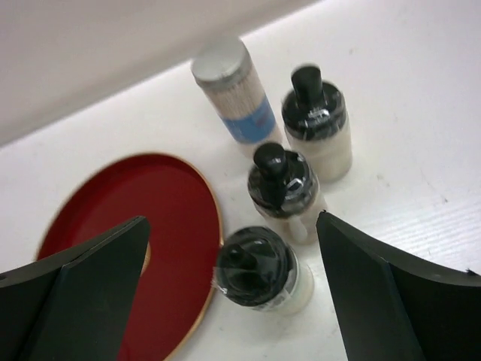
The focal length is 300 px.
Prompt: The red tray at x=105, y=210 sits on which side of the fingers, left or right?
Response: Left

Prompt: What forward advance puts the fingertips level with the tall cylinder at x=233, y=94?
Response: Around 17.2 centimeters

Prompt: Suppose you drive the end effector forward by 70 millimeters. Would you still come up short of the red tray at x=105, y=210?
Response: Yep

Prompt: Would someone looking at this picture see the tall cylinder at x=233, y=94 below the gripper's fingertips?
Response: Nope

